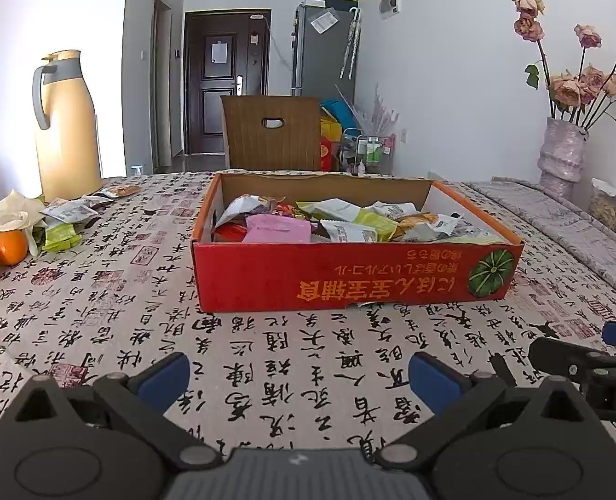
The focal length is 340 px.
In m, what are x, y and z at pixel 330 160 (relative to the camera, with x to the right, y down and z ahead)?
(0.138, -0.549, 2.050)

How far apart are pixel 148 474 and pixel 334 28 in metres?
3.292

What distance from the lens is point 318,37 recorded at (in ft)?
8.703

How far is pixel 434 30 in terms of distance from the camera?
4.716ft

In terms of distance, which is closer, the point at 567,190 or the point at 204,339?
the point at 204,339

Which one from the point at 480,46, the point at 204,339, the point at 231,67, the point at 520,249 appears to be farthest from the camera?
the point at 231,67

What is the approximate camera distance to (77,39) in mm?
1889

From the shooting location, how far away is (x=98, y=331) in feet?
0.821

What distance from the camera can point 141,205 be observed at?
0.525 metres

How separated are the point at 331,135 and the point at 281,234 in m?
2.471

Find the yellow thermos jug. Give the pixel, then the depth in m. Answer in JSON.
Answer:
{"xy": [65, 120], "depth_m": 0.495}

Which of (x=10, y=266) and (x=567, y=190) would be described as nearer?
(x=10, y=266)

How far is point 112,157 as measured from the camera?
2423mm

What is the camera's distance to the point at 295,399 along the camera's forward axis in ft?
0.695

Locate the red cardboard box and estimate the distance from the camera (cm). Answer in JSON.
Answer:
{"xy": [353, 281], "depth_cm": 29.1}

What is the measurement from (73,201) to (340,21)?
118.10 inches

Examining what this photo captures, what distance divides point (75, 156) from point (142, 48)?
283.5 centimetres

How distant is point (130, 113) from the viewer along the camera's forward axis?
247.9 cm

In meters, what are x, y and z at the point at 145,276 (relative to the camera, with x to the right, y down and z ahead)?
(-0.171, 0.027, 0.333)
